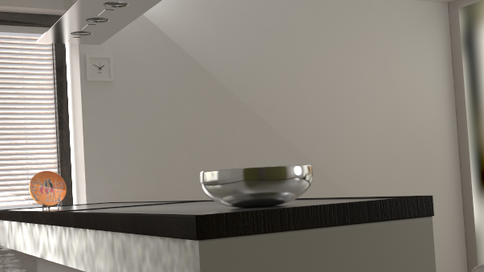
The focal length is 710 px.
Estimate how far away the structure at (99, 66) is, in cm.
492.1
